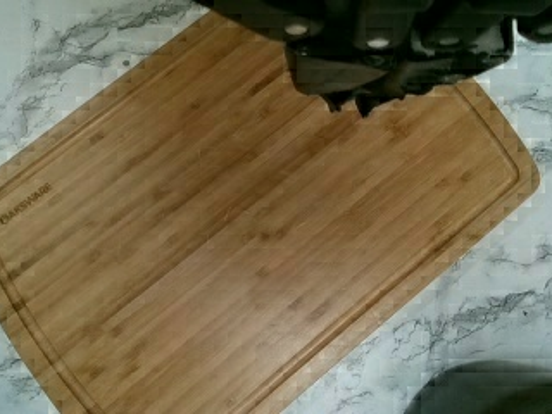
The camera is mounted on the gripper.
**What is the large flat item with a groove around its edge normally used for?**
Cutting and preparing food

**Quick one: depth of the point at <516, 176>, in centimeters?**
Maybe 44.0 centimetres.

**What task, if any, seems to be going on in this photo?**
No clear task is visible; the gripper is just held over a bare board.

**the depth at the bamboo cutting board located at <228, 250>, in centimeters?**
The bamboo cutting board located at <228, 250> sits about 42.2 centimetres away.

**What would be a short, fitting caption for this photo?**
Gripper above an empty cutting board

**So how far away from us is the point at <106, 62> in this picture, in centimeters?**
I'd estimate 47.5 centimetres.

